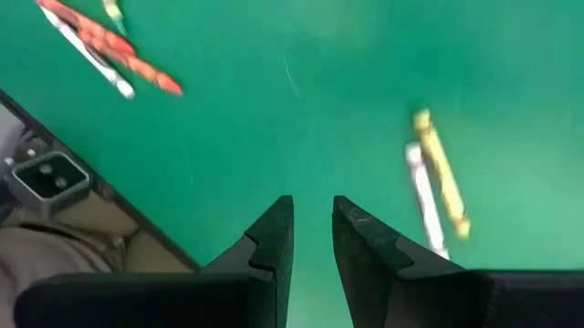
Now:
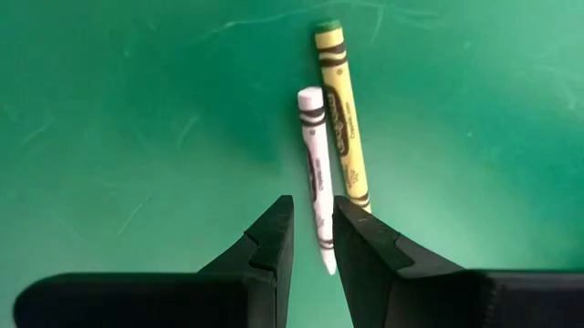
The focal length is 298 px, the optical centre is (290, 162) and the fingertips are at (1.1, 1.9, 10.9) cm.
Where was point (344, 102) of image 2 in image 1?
[436, 160]
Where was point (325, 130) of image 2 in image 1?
[426, 174]
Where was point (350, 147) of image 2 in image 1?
[444, 183]
